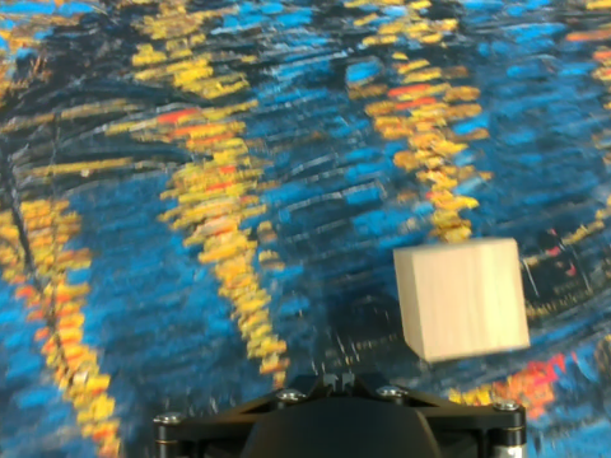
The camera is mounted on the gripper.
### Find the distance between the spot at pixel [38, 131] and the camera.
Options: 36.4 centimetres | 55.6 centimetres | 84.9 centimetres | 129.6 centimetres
36.4 centimetres

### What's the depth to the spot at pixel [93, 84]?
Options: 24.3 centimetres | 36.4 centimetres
36.4 centimetres

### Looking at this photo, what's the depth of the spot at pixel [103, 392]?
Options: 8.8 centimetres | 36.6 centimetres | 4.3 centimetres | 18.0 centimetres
36.6 centimetres

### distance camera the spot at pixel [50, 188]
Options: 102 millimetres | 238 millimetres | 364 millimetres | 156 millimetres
364 millimetres

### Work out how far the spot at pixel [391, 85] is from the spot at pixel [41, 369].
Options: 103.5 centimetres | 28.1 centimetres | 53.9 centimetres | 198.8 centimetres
28.1 centimetres

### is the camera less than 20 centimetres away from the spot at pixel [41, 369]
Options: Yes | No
No

